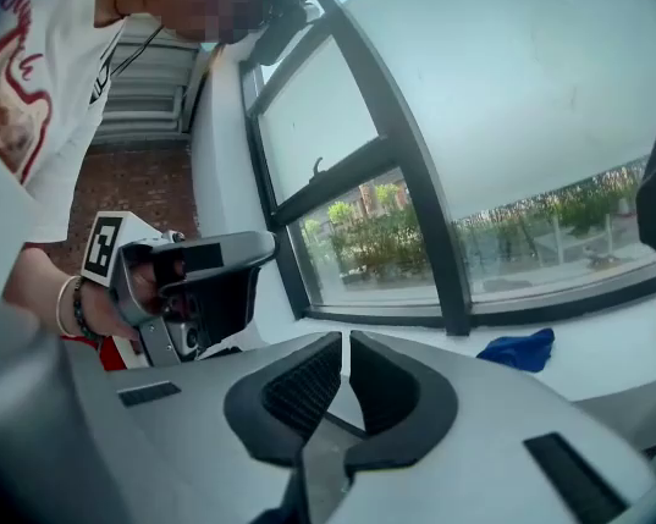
Q: What depth does the camera see the spot at (x=314, y=125) at?
A: approximately 0.752 m
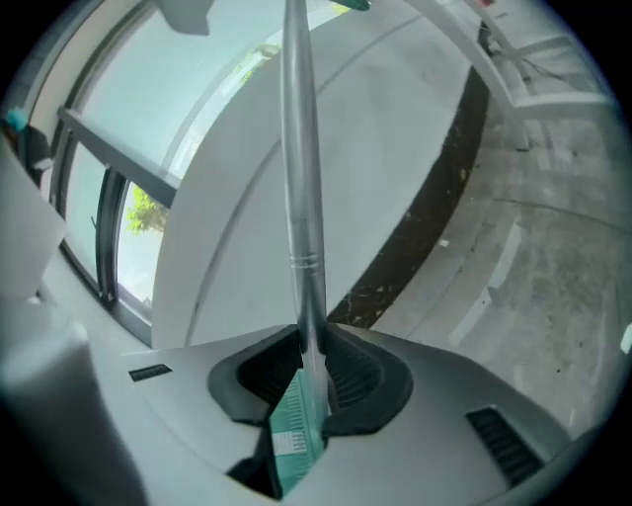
Q: What depth does the camera see the tube at pixel (x=302, y=197) at?
A: approximately 0.068 m
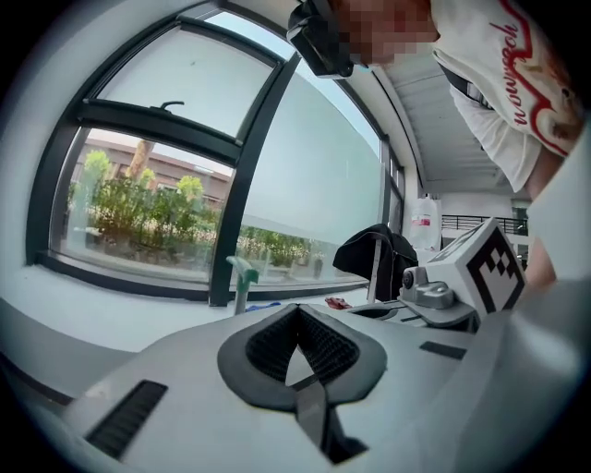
Q: What depth does the camera see the spot at (x=341, y=247) at?
A: approximately 0.593 m
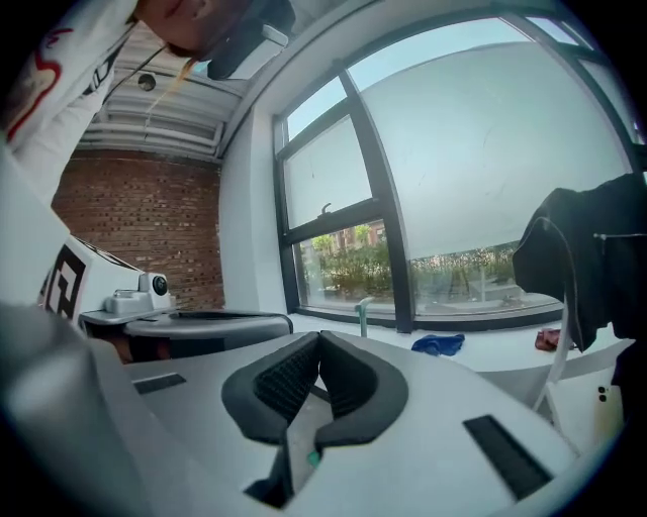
Q: What depth does the camera see the blue cloth at pixel (x=441, y=345) at?
A: approximately 0.461 m
